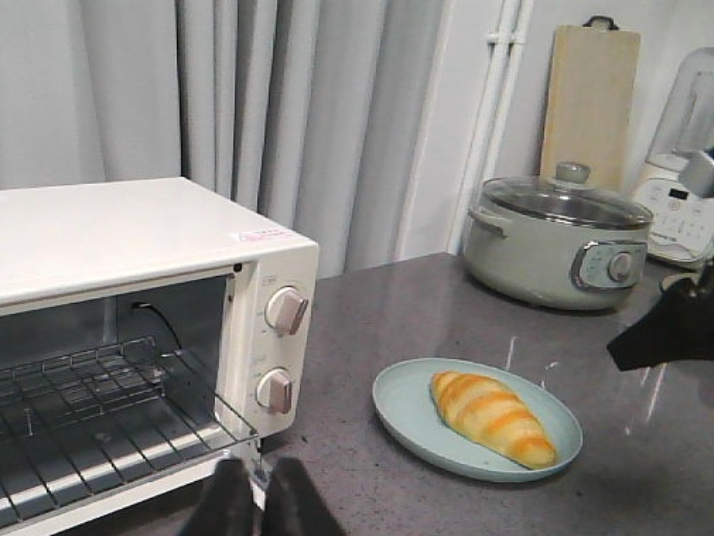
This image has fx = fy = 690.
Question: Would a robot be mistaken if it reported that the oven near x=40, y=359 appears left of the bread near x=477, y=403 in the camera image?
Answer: No

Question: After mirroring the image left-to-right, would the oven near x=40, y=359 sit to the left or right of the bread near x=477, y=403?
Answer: Right

